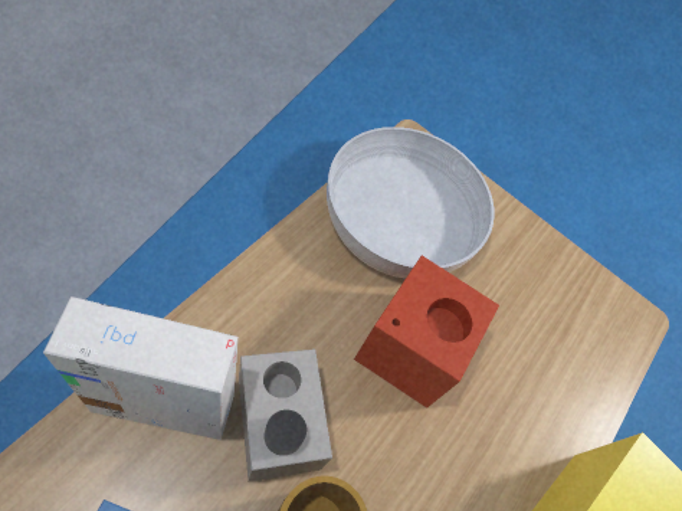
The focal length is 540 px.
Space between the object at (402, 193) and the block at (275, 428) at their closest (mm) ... 91
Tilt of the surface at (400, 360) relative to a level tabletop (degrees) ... 90
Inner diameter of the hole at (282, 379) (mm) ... 23
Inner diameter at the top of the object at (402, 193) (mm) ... 132
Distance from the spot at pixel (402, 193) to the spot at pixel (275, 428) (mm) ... 241
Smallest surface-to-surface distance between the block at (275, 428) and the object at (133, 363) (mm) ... 4
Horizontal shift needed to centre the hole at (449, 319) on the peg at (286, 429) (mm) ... 124
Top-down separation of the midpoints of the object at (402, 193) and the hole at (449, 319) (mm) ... 121
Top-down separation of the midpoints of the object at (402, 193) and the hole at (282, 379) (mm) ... 187
